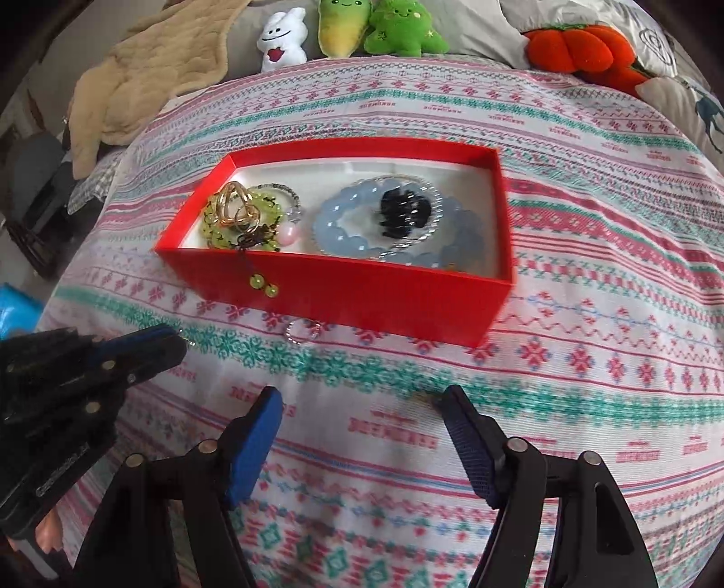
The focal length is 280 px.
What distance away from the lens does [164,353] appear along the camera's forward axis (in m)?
0.114

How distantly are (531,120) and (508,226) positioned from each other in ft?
0.820

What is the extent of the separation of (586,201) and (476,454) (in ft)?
0.674

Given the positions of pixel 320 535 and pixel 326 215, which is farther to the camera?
pixel 326 215

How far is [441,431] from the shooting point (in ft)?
0.371

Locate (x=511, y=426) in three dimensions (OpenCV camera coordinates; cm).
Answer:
(6.8, 4.9, 10.8)

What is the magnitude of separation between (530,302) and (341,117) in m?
0.265

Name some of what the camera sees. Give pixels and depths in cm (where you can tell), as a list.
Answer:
- beige quilt (150, 76)
- red box (362, 294): 11.4 cm
- green bead bracelet (215, 225)
- pale blue bead bracelet (343, 225)
- small silver ring (302, 332)

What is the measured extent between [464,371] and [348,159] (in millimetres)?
136

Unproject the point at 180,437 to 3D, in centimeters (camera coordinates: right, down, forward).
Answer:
(-10.8, 7.0, 12.8)

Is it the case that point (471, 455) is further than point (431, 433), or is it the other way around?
point (431, 433)

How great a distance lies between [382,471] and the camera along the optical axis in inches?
4.27

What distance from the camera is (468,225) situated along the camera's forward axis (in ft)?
0.374

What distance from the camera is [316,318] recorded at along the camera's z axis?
14.9 centimetres

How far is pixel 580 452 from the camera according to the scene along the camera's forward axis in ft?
0.304

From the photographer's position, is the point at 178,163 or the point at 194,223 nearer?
the point at 194,223

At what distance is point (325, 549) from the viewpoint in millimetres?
93

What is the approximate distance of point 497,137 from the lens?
0.679ft
